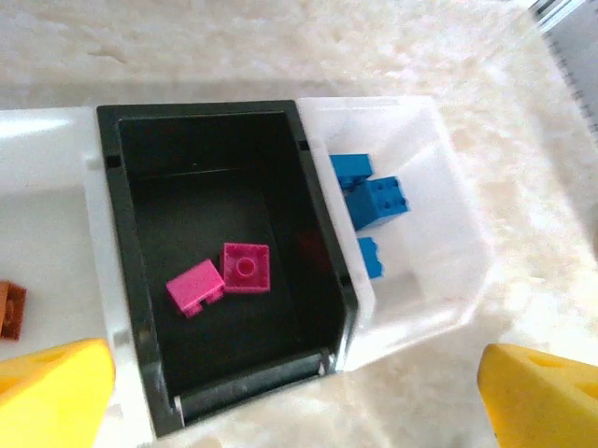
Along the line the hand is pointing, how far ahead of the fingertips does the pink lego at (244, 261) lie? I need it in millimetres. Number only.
150
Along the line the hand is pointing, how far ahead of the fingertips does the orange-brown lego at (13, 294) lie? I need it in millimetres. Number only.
102
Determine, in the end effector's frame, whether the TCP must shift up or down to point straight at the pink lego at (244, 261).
down
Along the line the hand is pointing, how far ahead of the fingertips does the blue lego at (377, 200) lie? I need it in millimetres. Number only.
200
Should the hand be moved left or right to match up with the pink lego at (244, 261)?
left
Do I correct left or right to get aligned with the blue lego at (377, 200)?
right
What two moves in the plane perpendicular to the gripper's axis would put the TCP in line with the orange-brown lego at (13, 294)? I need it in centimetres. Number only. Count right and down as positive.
(-16.3, 5.6)
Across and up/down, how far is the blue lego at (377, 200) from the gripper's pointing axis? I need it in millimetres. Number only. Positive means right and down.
(64, 36)
